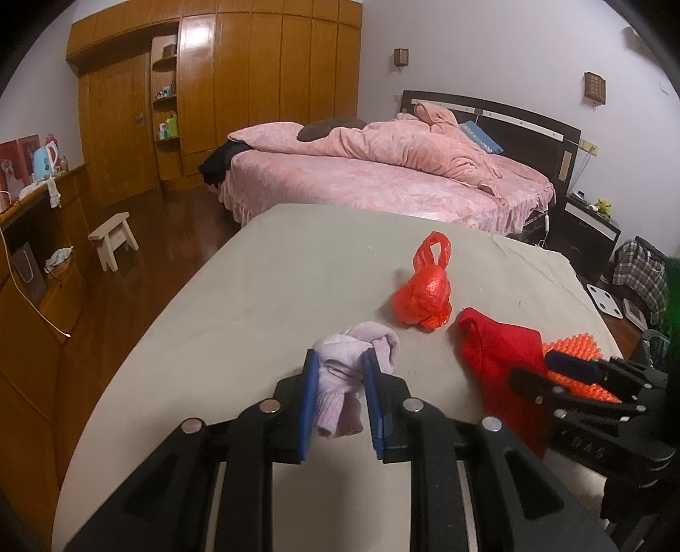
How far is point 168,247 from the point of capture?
54.26 inches

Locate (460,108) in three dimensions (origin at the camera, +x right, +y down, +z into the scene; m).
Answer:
(1.150, -1.725, 1.838)

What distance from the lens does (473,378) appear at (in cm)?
18.4

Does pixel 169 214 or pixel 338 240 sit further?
pixel 169 214

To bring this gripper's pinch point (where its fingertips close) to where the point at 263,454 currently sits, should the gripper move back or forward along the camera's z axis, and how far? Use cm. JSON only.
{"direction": "back", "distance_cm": 7.4}

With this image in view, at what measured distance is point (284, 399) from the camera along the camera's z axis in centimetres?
8.5

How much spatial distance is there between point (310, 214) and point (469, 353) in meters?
0.33

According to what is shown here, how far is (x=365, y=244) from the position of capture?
13.66 inches

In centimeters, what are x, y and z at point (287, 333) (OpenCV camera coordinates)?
(-4.5, 3.8, 21.9)

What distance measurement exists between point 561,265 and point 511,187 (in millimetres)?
987

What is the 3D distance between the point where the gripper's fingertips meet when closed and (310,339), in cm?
9.0

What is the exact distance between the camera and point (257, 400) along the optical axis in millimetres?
167

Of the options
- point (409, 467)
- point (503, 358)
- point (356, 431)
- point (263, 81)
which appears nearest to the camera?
point (356, 431)

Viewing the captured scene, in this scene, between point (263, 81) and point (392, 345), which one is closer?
point (392, 345)

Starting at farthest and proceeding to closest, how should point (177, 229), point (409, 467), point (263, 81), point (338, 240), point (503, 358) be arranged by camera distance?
point (263, 81)
point (177, 229)
point (338, 240)
point (503, 358)
point (409, 467)

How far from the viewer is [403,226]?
0.40 metres

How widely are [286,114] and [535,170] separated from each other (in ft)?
8.76

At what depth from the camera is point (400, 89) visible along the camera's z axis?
2310 mm

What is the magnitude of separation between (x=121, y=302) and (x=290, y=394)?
4.540 feet

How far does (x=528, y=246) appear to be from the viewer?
385 mm

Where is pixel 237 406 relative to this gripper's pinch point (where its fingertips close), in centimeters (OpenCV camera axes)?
(-7.3, 4.9, 3.2)

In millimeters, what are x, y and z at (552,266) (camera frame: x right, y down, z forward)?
(366, -40, 338)

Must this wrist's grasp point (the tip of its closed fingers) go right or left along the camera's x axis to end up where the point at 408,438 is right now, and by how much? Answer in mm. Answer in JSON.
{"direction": "right", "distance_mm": 21}

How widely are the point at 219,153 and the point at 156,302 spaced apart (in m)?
0.98

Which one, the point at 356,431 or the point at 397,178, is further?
the point at 397,178

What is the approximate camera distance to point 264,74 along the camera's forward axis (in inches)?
80.66

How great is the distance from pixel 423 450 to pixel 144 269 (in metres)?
1.61
